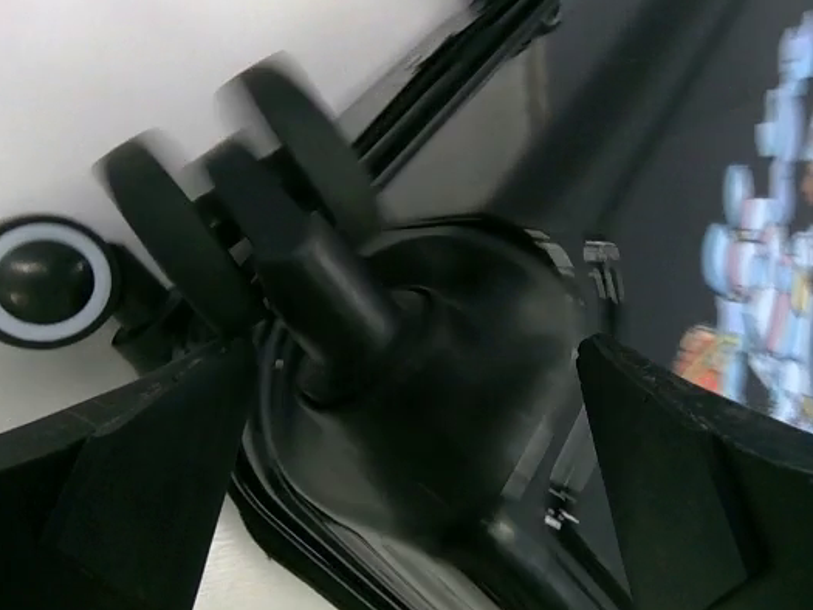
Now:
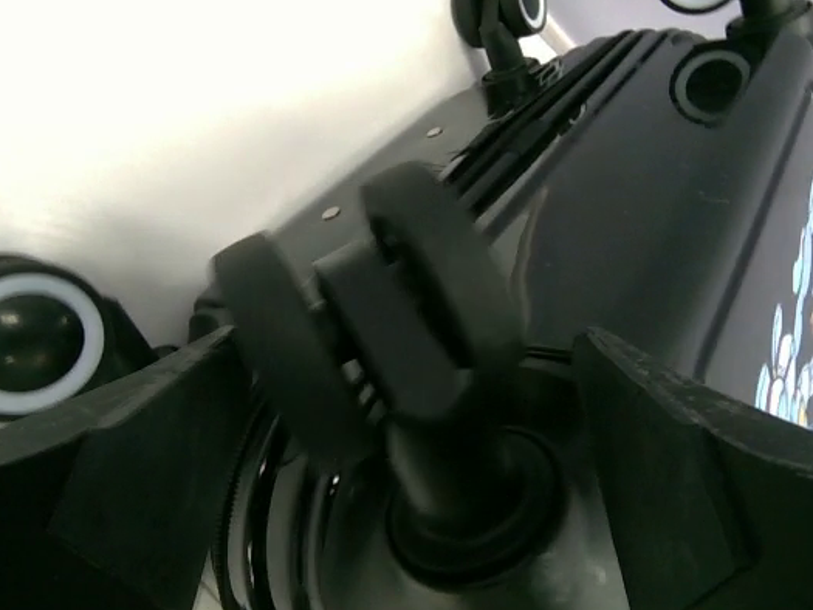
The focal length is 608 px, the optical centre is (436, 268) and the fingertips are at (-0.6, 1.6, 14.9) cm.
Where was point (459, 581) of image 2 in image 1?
[348, 401]
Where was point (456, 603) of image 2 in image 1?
[350, 423]
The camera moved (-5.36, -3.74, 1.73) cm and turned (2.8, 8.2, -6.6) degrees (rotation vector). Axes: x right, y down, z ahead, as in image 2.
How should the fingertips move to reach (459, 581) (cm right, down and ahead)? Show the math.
Same point in image 1: (348, 401)
Lens distortion: small
Corrected for the turn = (348, 401) rotated by (-2.8, -8.2, 6.6) degrees = (238, 421)
Shift in x = 238 − 459 = -221 px
Pixels from centre = 238 − 436 = -198 px
Depth = (focal length × move right − pixels from centre × move ahead) / shift = (608 × (-5.36) − (-198) × 1.73) / (-221) = (-3258.88 − (-342.54)) / (-221) = -2916.34 / (-221) = 13.2 cm
Right of the camera = (x − centre x) × depth / focal length = (459 − 436) × 13.2 / 608 = 0.5 cm
Down from the camera = (y − centre y) × depth / focal length = (581 − 268) × 13.2 / 608 = 6.8 cm
Offset = (right, down, depth) − fingertips = (0.5, 6.8, 13.2) − (-0.6, 1.6, 14.9) = (1.1, 5.2, -1.7) cm
Is that point where the fingertips would close? no
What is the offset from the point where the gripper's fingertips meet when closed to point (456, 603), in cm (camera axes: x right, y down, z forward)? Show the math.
Same point in image 1: (350, 423)
Lens distortion: small
Corrected for the turn = (350, 423) rotated by (-2.8, -8.2, 6.6) degrees = (237, 444)
Shift in x = 237 − 456 = -219 px
Pixels from centre = 237 − 436 = -199 px
Depth = (focal length × move right − pixels from centre × move ahead) / shift = (608 × (-5.36) − (-199) × 1.73) / (-219) = (-3258.88 − (-344.27)) / (-219) = -2914.61 / (-219) = 13.3 cm
Right of the camera = (x − centre x) × depth / focal length = (456 − 436) × 13.3 / 608 = 0.4 cm
Down from the camera = (y − centre y) × depth / focal length = (603 − 268) × 13.3 / 608 = 7.3 cm
Offset = (right, down, depth) − fingertips = (0.4, 7.3, 13.3) − (-0.6, 1.6, 14.9) = (1.0, 5.7, -1.6) cm
Is that point where the fingertips would close? no
